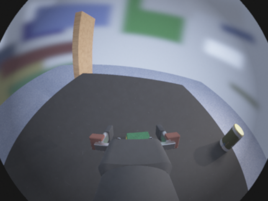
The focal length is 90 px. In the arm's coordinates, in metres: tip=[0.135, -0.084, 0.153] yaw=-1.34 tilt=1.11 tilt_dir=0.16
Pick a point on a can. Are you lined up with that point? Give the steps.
Can: at (228, 136)
Spot straight below the gripper: (128, 157)
Error right in the picture ≈ 0.401 m
Error up in the picture ≈ -0.003 m
Picture right, in the arm's axes = (cos(yaw), sin(yaw)) = (cos(-1.34), sin(-1.34)) = (0.229, -0.973)
Picture up, in the arm's axes = (-sin(yaw), cos(yaw)) = (0.973, 0.229)
Move = error right × picture right + error up × picture up = 0.401 × (0.229, -0.973) + (-0.003) × (0.973, 0.229) = (0.089, -0.391) m
New position = tip + move = (0.135, -0.084) + (0.089, -0.391) = (0.224, -0.475) m
Distance to move = √(0.089² + (-0.391)²) = 0.401 m
Lined up (within 0.02 m)? 0.401 ≥ 0.02, so no
